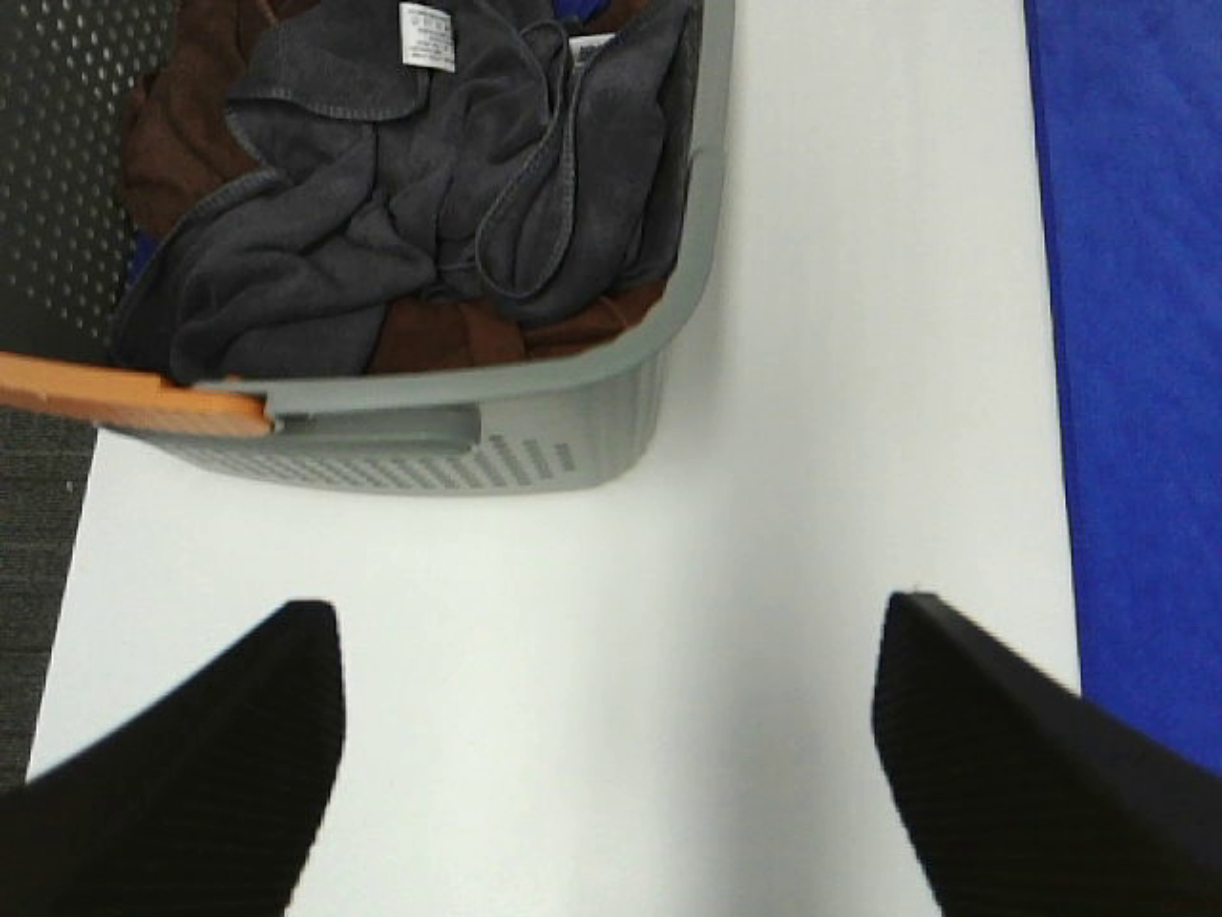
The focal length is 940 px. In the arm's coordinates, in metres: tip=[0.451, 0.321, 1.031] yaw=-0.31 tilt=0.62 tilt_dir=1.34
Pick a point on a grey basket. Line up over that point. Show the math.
Grey basket: at (554, 425)
Spot straight below the gripper: (626, 663)
Error right in the picture ≈ -0.022 m
Error up in the picture ≈ 0.073 m
Picture right, in the arm's axes = (cos(yaw), sin(yaw)) = (cos(-0.31), sin(-0.31)) = (0.952, -0.305)
Picture up, in the arm's axes = (-sin(yaw), cos(yaw)) = (0.305, 0.952)
Move = error right × picture right + error up × picture up = -0.022 × (0.952, -0.305) + 0.073 × (0.305, 0.952) = (0.001, 0.076) m
Target = tip + move = (0.451, 0.321) + (0.001, 0.076) = (0.452, 0.397) m
Distance to move = √(0.001² + 0.076²) = 0.076 m
Lined up already (within 0.02 m)? 0.076 ≥ 0.02, so no
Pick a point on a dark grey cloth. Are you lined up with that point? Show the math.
Dark grey cloth: at (493, 176)
Spot straight below the gripper: (626, 663)
Error right in the picture ≈ -0.062 m
Error up in the picture ≈ 0.215 m
Picture right, in the arm's axes = (cos(yaw), sin(yaw)) = (cos(-0.31), sin(-0.31)) = (0.952, -0.305)
Picture up, in the arm's axes = (-sin(yaw), cos(yaw)) = (0.305, 0.952)
Move = error right × picture right + error up × picture up = -0.062 × (0.952, -0.305) + 0.215 × (0.305, 0.952) = (0.007, 0.224) m
Target = tip + move = (0.451, 0.321) + (0.007, 0.224) = (0.458, 0.545) m
Distance to move = √(0.007² + 0.224²) = 0.224 m
Lined up (within 0.02 m)? 0.224 ≥ 0.02, so no
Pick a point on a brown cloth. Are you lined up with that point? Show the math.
Brown cloth: at (180, 148)
Spot straight below the gripper: (626, 663)
Error right in the picture ≈ -0.199 m
Error up in the picture ≈ 0.220 m
Picture right, in the arm's axes = (cos(yaw), sin(yaw)) = (cos(-0.31), sin(-0.31)) = (0.952, -0.305)
Picture up, in the arm's axes = (-sin(yaw), cos(yaw)) = (0.305, 0.952)
Move = error right × picture right + error up × picture up = -0.199 × (0.952, -0.305) + 0.220 × (0.305, 0.952) = (-0.122, 0.270) m
Target = tip + move = (0.451, 0.321) + (-0.122, 0.270) = (0.329, 0.591) m
Distance to move = √((-0.122)² + 0.270²) = 0.296 m
Lined up (within 0.02 m)? 0.296 ≥ 0.02, so no
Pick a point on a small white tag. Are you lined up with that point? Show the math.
Small white tag: at (583, 46)
Spot straight below the gripper: (626, 663)
Error right in the picture ≈ -0.021 m
Error up in the picture ≈ 0.273 m
Picture right, in the arm's axes = (cos(yaw), sin(yaw)) = (cos(-0.31), sin(-0.31)) = (0.952, -0.305)
Picture up, in the arm's axes = (-sin(yaw), cos(yaw)) = (0.305, 0.952)
Move = error right × picture right + error up × picture up = -0.021 × (0.952, -0.305) + 0.273 × (0.305, 0.952) = (0.063, 0.266) m
Target = tip + move = (0.451, 0.321) + (0.063, 0.266) = (0.514, 0.587) m
Distance to move = √(0.063² + 0.266²) = 0.273 m
Lined up (within 0.02 m)? 0.273 ≥ 0.02, so no
